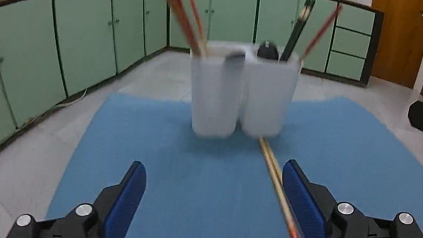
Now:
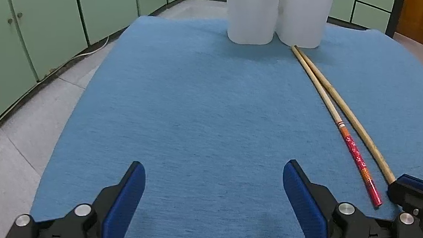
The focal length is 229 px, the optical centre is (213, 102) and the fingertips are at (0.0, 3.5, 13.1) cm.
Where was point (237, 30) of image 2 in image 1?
[201, 123]
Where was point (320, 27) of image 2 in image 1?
[281, 115]
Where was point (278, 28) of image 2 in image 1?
[240, 119]
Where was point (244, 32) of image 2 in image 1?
[207, 125]
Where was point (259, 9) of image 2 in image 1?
[221, 106]
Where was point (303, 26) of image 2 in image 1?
[264, 117]
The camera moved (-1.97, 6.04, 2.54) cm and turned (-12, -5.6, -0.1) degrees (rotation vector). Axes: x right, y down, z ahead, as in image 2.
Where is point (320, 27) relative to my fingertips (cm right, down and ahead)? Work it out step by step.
Same point in image 1: (281, 115)
Lens distortion: too large to triangulate
Depth by eye ≈ 28.7 cm
Right of the camera ≈ 15.1 cm
Down from the camera ≈ -10.6 cm
From the fingertips = (right, down, depth) - fingertips = (15.1, -10.6, 28.7) - (0.0, 3.5, 13.1) = (15.1, -14.1, 15.6) cm
Between the fingers? no
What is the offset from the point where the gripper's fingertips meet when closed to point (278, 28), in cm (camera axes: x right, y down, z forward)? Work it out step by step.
Same point in image 1: (240, 119)
Lens distortion: too large to triangulate
Depth by eye ≈ 31.5 cm
Right of the camera ≈ 9.5 cm
Down from the camera ≈ -10.9 cm
From the fingertips = (right, down, depth) - fingertips = (9.5, -10.9, 31.5) - (0.0, 3.5, 13.1) = (9.5, -14.4, 18.4) cm
Between the fingers? no
